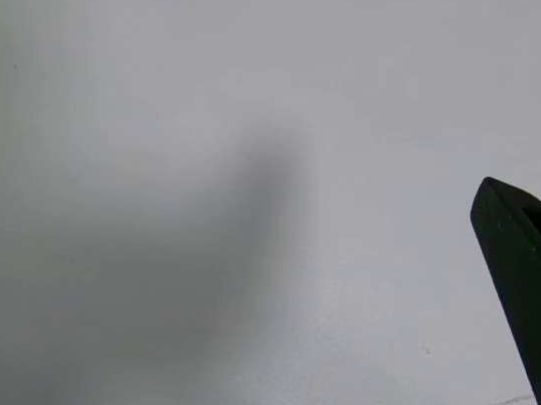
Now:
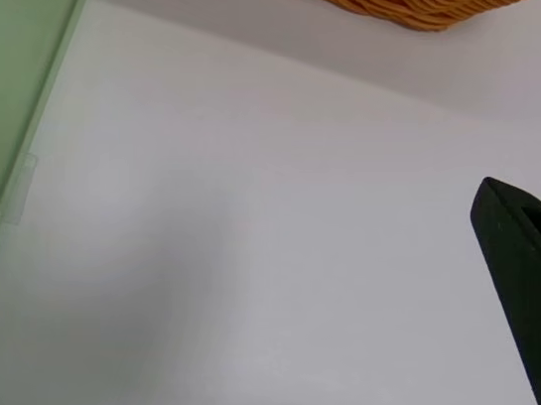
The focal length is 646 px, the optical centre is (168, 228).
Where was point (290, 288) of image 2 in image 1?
[345, 49]
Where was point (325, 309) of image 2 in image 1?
[386, 77]
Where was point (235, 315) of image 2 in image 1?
[277, 77]
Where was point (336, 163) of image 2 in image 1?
out of view
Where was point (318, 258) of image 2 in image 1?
[381, 16]
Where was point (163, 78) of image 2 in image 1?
out of view
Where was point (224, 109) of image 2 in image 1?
out of view
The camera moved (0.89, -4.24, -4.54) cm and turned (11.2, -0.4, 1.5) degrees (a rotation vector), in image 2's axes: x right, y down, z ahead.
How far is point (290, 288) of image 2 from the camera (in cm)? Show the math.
Match in image 1: (345, 49)
Lens distortion: small
Corrected for the turn = (345, 49) rotated by (-11.2, 0.4, -1.5) degrees = (341, 175)
Disparity in y = 175 - 288 = -113 px
Pixels from centre = 175 - 228 = -53 px
Depth = (focal length · move down - pixels from centre · move ahead) / disparity = (646 · (-4.24) - (-53) · (-4.54)) / (-113) = (-2739.04 - 240.62) / (-113) = -2979.66 / (-113) = 26.4 cm
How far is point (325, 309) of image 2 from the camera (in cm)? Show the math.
Match in image 1: (386, 77)
Lens distortion: small
Corrected for the turn = (386, 77) rotated by (-11.2, 0.4, -1.5) degrees = (383, 200)
Disparity in y = 200 - 309 = -109 px
Pixels from centre = 200 - 228 = -28 px
Depth = (focal length · move down - pixels from centre · move ahead) / disparity = (646 · (-4.24) - (-28) · (-4.54)) / (-109) = (-2739.04 - 127.12) / (-109) = -2866.16 / (-109) = 26.3 cm
